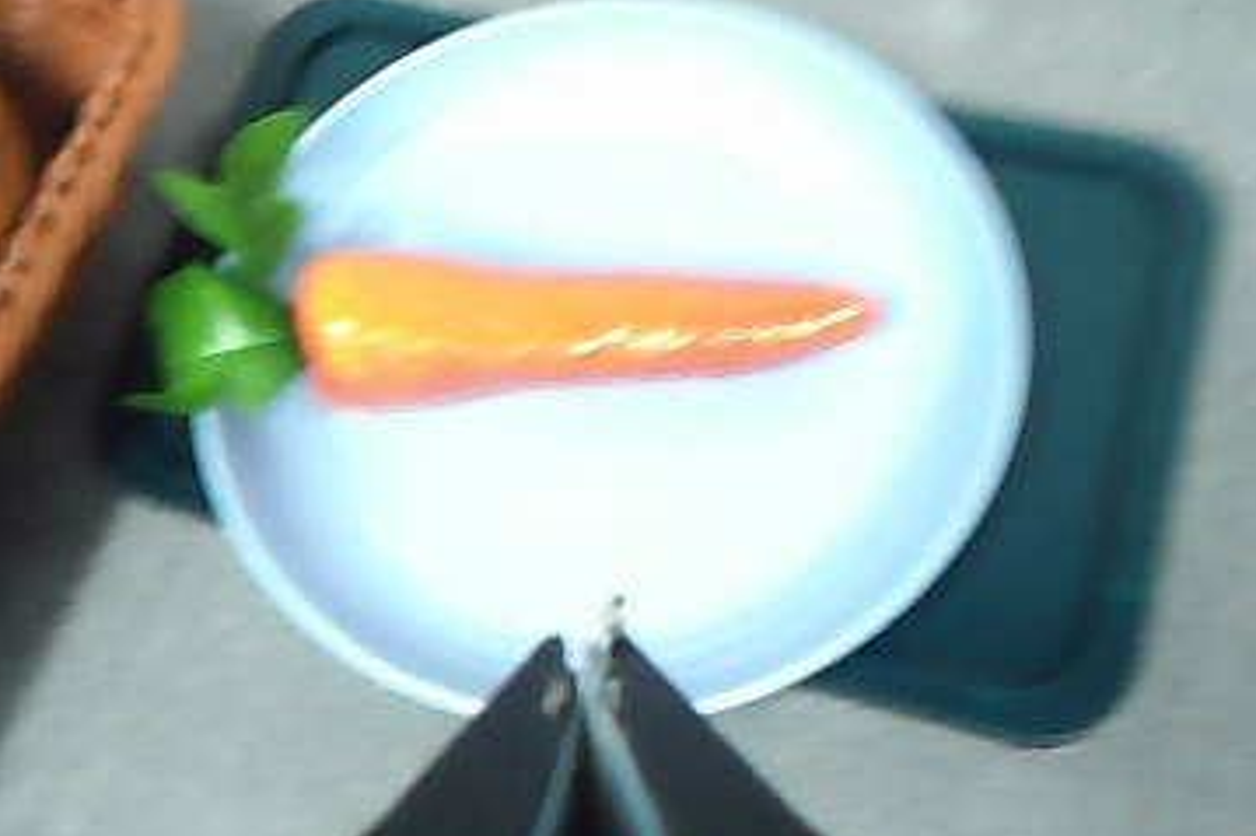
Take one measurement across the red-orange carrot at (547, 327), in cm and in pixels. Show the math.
Physical size: about 13.7 cm
Endpoints: (295, 327), (869, 327)
Apparent size = 869 - 295 = 574 px
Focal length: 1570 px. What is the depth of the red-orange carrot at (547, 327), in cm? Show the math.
Distance from the camera = focal length * physical size / apparent size = 1570 * 13.7 / 574 = 37.5 cm
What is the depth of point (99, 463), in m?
0.407
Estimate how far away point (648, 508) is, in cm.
38.2
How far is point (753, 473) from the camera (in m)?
0.383
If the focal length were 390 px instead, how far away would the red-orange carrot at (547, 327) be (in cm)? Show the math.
Distance from the camera = focal length * physical size / apparent size = 390 * 13.7 / 574 = 9.3 cm
